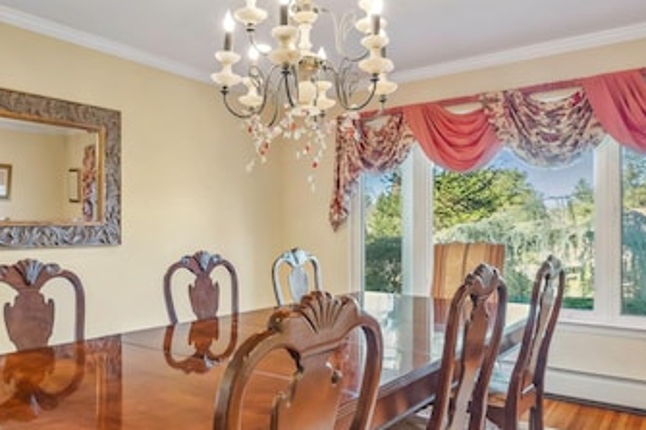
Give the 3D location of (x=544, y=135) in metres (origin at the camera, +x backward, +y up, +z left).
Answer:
(-3.66, 0.53, -1.49)

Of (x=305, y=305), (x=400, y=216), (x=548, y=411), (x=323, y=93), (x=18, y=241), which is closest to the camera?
(x=305, y=305)

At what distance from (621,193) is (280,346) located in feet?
11.5

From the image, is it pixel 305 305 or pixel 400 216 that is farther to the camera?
pixel 400 216

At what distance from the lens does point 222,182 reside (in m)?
4.46

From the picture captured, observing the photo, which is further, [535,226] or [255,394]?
[535,226]

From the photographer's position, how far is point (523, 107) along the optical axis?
147 inches

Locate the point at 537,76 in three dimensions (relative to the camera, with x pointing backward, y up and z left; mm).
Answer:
(-3809, 975, -1493)

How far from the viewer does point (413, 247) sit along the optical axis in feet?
14.4

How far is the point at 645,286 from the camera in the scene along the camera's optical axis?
11.7 ft

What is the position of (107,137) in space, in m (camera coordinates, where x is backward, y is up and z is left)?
(-3.50, 0.53, 1.49)

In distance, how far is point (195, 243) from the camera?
4.19m

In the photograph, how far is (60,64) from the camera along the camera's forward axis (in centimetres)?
328

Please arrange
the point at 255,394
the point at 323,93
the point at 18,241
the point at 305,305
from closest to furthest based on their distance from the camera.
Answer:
the point at 305,305 < the point at 255,394 < the point at 323,93 < the point at 18,241

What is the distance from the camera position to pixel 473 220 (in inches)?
164

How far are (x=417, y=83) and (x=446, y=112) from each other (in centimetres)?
42

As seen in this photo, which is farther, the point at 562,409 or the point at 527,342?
the point at 562,409

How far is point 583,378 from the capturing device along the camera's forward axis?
367 cm

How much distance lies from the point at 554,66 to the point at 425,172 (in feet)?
3.94

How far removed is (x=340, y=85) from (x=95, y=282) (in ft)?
7.46

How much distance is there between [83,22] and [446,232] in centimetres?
303

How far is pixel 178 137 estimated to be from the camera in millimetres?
4085

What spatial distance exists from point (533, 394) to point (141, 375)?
6.11 feet
